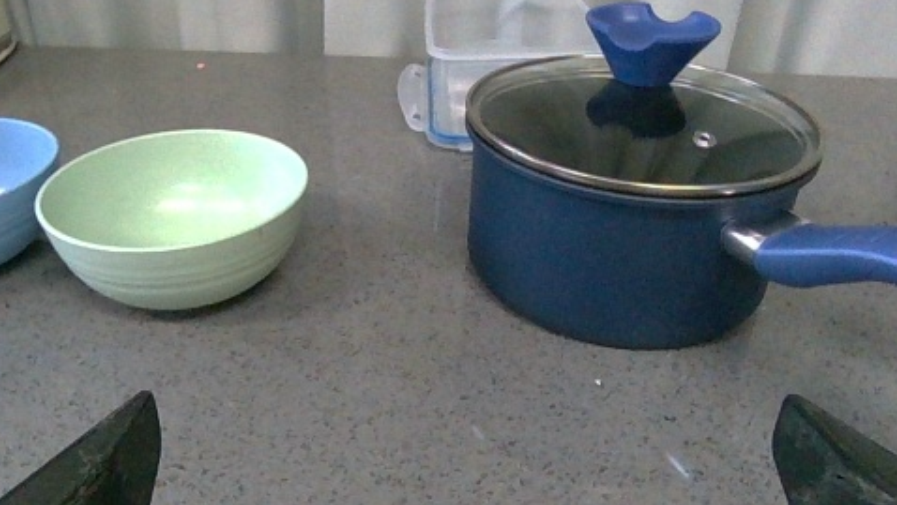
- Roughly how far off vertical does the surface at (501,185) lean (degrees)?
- 5°
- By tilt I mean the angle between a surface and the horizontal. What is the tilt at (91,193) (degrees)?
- 63°
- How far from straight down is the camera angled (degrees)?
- 59°
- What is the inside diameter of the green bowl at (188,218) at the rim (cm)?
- 12.8 centimetres
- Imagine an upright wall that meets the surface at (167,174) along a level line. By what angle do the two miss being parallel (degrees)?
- 24°
